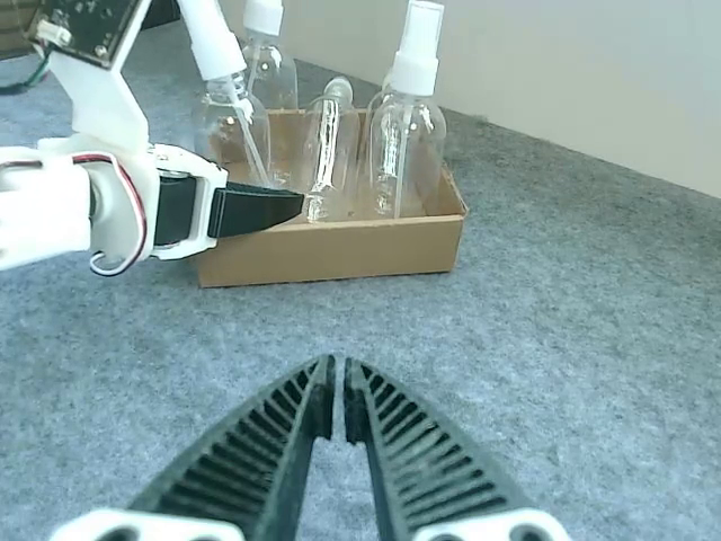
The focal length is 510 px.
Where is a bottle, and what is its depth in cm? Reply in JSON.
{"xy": [407, 143], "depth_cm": 28.4}
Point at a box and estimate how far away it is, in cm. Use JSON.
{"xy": [291, 253], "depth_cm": 28.1}
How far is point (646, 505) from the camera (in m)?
0.208
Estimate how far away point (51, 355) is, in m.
0.249
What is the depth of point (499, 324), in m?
0.282
